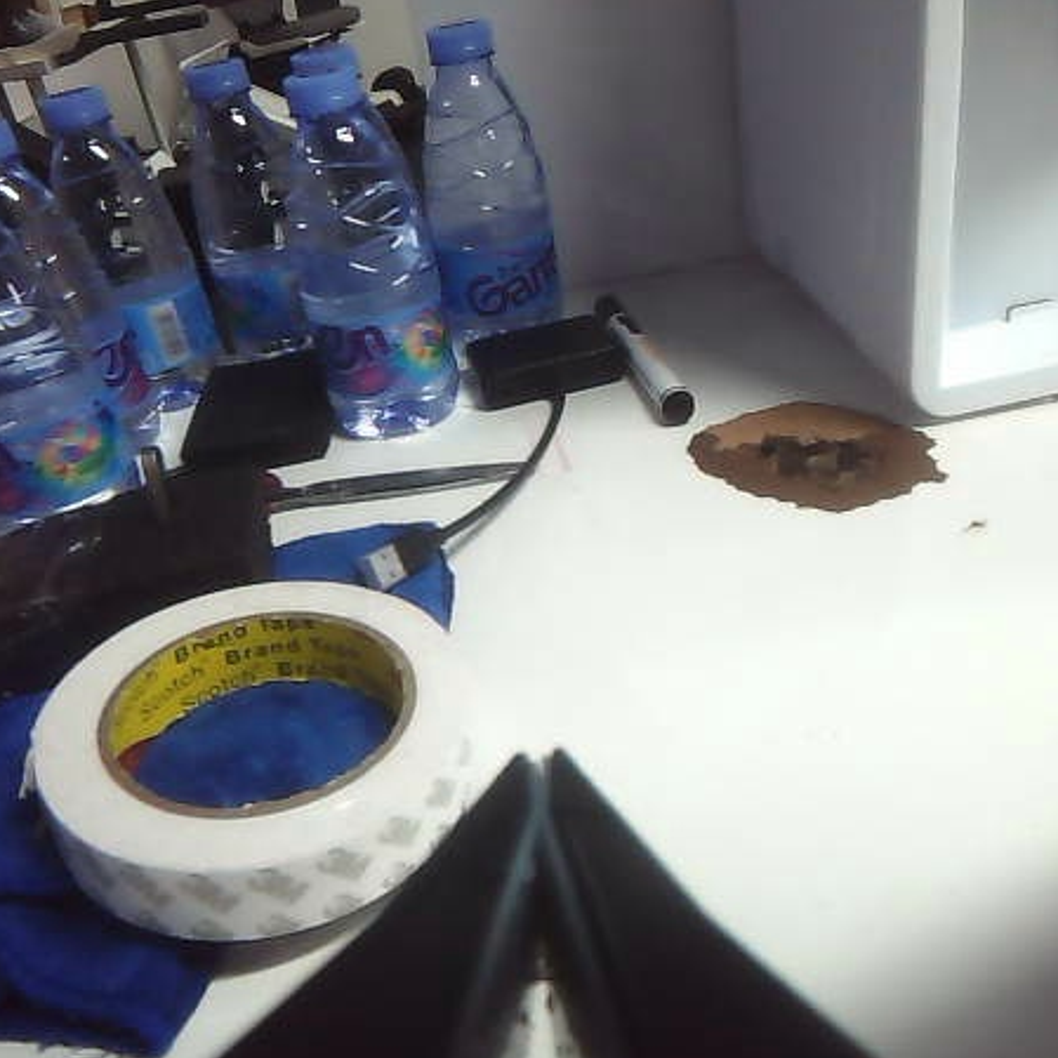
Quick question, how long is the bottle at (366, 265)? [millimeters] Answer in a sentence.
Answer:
The longest visible dimension of the bottle at (366, 265) is 161 mm.
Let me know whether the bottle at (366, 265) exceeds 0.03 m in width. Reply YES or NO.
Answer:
YES
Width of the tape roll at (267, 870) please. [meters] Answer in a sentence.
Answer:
A gripper closing on the tape roll at (267, 870) needs an opening of about 0.110 m.
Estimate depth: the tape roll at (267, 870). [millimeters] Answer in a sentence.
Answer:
From the lens, the tape roll at (267, 870) is about 253 mm away.
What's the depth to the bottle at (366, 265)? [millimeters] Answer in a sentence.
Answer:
The distance from the camera to the bottle at (366, 265) is 483 mm.
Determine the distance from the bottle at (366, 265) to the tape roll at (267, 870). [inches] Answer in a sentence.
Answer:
The real-world distance between the bottle at (366, 265) and the tape roll at (267, 870) is approximately 11.9 in.
